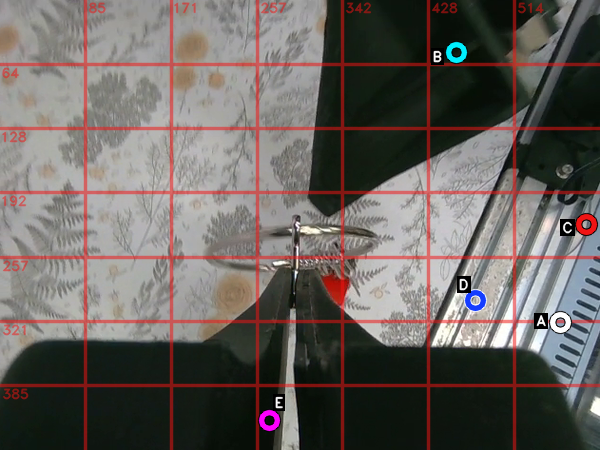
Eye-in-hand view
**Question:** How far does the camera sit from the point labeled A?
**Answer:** It's about 33.5 cm away.

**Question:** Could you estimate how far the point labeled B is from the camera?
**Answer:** It's 10.7 cm away.

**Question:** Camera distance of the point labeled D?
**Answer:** Somewhere near 34.5 cm.

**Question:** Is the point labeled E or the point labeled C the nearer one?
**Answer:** The point labeled E is nearer the lens.

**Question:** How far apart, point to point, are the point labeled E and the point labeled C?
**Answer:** Around 40.8 cm.

